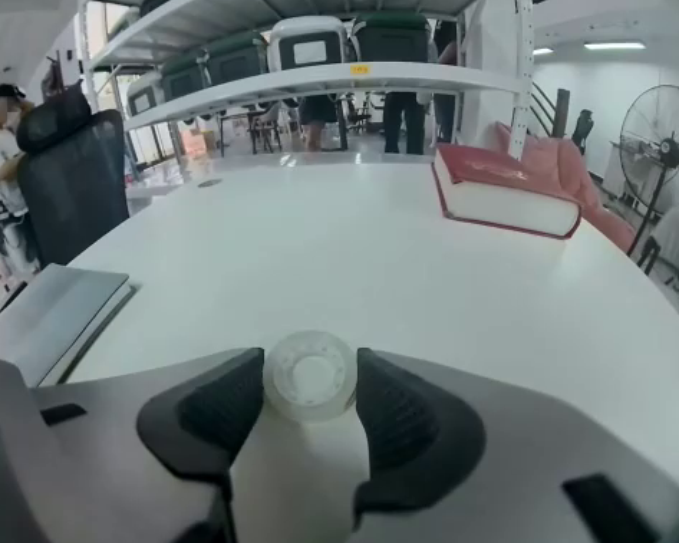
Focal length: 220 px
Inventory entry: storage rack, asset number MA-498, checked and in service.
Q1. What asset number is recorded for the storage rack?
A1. The storage rack's asset number is MA-498.

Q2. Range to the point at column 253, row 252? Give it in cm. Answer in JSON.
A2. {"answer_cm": 21.4}

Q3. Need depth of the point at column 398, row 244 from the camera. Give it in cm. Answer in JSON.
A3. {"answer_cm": 22.0}

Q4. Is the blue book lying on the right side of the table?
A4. No, the book is red.

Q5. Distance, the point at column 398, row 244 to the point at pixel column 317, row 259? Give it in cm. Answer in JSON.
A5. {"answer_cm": 8.3}

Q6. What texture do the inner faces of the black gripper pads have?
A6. They have a fine ridged texture.

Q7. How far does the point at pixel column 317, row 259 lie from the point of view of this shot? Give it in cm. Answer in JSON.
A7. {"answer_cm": 20.4}

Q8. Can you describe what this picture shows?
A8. A gripper with black pads is around a round whitish object at a white tabletop, with a thick book, a grey item, shelving and a fan in the room around it.

